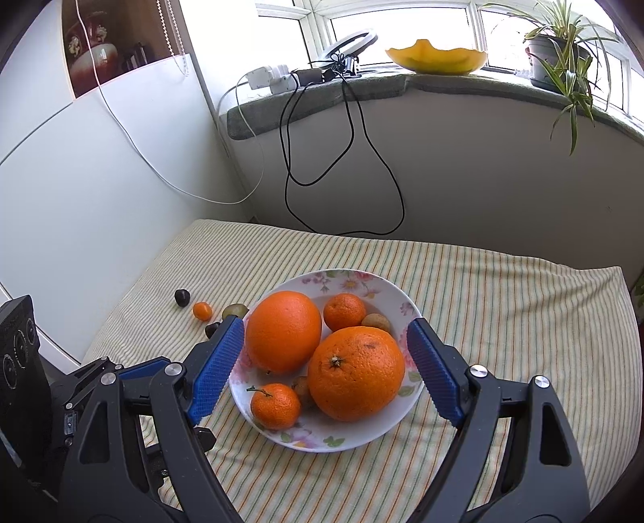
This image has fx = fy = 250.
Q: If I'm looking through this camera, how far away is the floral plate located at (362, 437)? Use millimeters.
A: 135 millimeters
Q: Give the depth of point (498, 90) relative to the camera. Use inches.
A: 9.6 inches
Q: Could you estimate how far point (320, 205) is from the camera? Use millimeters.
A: 565 millimeters
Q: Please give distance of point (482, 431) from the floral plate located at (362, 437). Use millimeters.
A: 123 millimeters
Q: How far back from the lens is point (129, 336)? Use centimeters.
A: 29.0 centimeters
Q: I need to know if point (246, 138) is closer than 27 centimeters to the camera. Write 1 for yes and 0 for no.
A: 0
